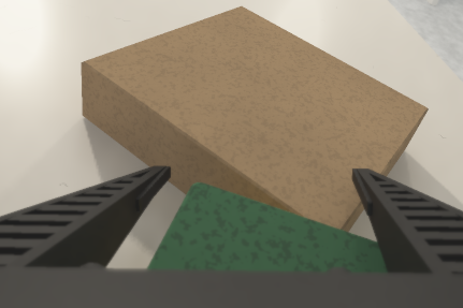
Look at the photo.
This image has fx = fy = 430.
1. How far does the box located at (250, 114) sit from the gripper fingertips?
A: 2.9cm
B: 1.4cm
A
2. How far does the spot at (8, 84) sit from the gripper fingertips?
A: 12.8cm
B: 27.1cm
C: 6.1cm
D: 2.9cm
A
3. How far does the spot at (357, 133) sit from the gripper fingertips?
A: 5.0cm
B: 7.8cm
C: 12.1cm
A
